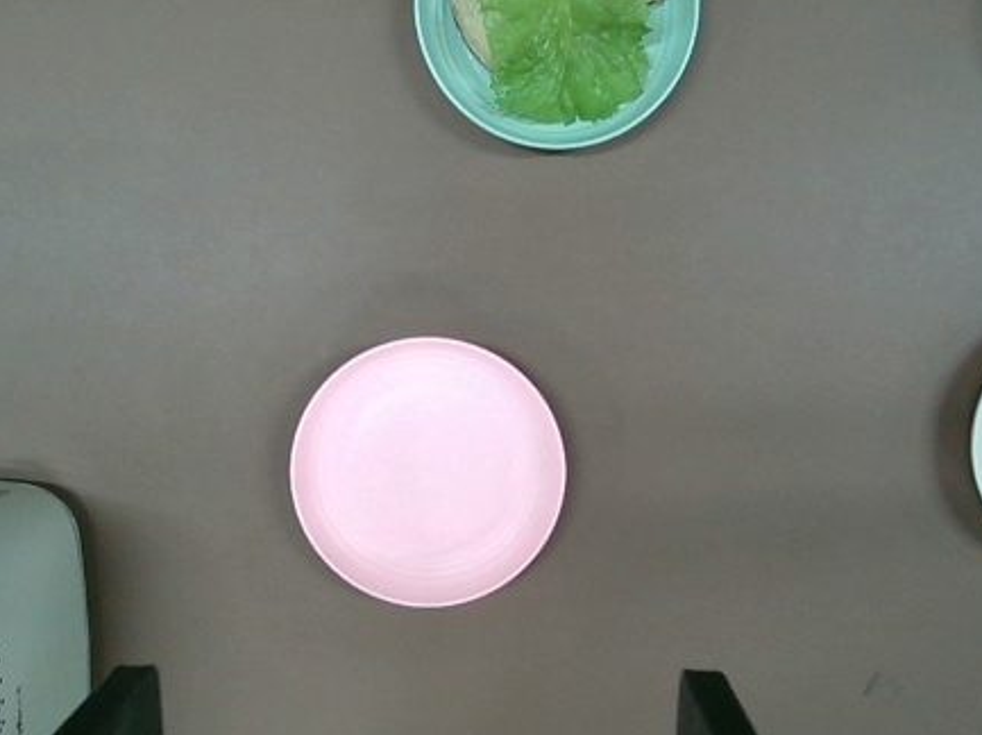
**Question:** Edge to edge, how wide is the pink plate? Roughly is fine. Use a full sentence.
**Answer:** The real width of the pink plate is roughly 0.20 metres.

